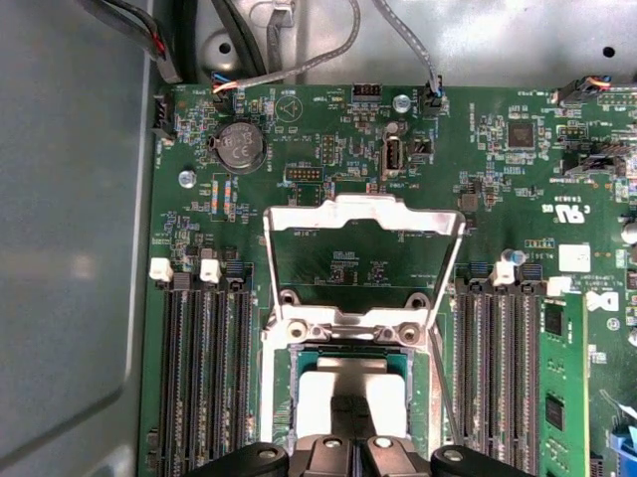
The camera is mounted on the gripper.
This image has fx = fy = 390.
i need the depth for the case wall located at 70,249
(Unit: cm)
12.7
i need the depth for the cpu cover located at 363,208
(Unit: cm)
11.4
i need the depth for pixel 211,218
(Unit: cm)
17.4
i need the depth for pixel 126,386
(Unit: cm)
16.2
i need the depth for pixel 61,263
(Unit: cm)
12.2
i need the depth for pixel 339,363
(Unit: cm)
16.0
